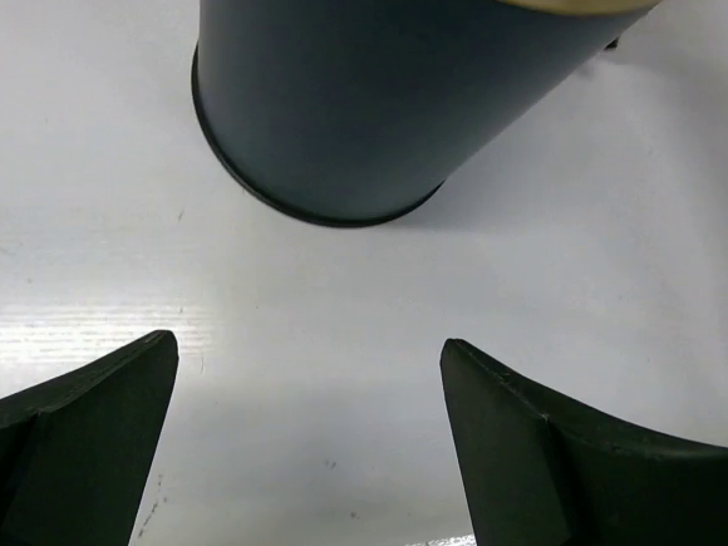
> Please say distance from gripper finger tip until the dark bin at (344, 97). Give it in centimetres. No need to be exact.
approx 14 cm
